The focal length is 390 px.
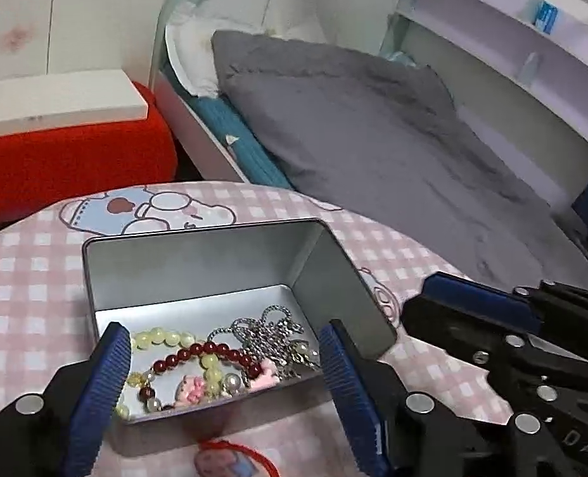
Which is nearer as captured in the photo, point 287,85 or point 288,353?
point 288,353

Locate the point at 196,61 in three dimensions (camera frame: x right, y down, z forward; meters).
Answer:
(-0.288, -0.555, 1.111)

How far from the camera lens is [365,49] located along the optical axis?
1.758 m

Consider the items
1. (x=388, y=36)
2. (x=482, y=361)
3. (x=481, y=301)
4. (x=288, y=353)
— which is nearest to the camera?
(x=482, y=361)

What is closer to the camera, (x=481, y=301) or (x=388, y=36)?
(x=481, y=301)

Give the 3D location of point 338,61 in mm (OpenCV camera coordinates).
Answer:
(174, -613, 1268)

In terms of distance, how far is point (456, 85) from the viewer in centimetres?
162.9

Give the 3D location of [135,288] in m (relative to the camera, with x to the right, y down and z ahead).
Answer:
(-0.091, 0.029, 0.212)

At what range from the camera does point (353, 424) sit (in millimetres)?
88

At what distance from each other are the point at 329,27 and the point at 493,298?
1685 millimetres

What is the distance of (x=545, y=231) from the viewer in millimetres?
1007

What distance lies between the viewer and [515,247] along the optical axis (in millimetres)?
891

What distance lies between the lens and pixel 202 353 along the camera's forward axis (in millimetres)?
216

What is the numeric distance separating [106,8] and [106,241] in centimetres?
120.8

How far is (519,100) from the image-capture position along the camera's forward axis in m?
1.389

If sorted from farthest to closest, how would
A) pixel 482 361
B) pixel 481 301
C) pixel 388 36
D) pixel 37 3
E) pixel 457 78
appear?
1. pixel 388 36
2. pixel 457 78
3. pixel 37 3
4. pixel 481 301
5. pixel 482 361

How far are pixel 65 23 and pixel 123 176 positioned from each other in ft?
1.815

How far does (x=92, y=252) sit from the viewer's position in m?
0.174

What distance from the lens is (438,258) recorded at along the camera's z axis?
1.273 ft

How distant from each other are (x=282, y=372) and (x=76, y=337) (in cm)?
12.4

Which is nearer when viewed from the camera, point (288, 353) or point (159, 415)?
point (159, 415)

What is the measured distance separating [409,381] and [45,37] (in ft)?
4.295

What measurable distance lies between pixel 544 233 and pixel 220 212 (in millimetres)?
1063
